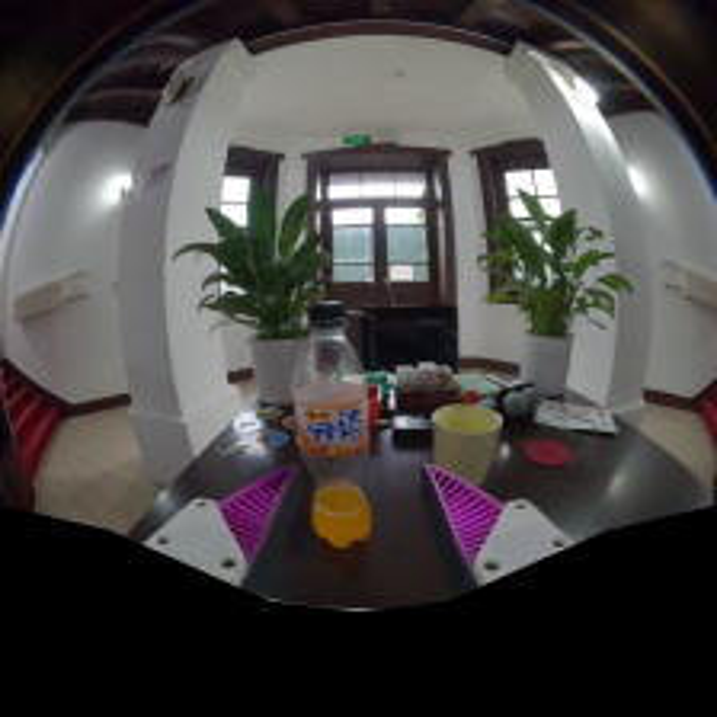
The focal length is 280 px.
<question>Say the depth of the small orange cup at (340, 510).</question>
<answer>247 mm.</answer>
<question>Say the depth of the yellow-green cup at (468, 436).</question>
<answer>305 mm.</answer>
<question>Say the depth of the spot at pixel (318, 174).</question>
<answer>3322 mm.</answer>
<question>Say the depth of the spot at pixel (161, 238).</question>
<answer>941 mm.</answer>
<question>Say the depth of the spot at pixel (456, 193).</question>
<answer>3137 mm.</answer>
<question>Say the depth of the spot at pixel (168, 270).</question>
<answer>1000 mm.</answer>
